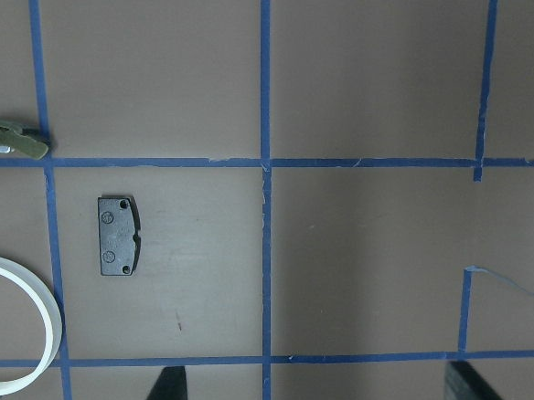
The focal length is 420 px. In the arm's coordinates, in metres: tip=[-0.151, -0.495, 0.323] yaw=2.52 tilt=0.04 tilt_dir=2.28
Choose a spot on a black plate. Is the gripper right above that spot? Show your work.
Black plate: at (119, 234)
Spot straight below the gripper: (280, 235)
Error right in the picture: about -0.180 m
Error up in the picture: about 0.008 m
Picture right, in the arm's axes = (cos(yaw), sin(yaw)) = (cos(2.52), sin(2.52)) = (-0.813, 0.582)
Picture up, in the arm's axes = (-sin(yaw), cos(yaw)) = (-0.582, -0.813)
Move = error right * picture right + error up * picture up = -0.180 * (-0.813, 0.582) + 0.008 * (-0.582, -0.813) = (0.142, -0.111) m
Target = tip + move = (-0.151, -0.495) + (0.142, -0.111) = (-0.009, -0.606) m
Length of the move = sqrt(0.142^2 + (-0.111)^2) = 0.180 m
Lined up (within 0.02 m)? 0.180 >= 0.02, so no
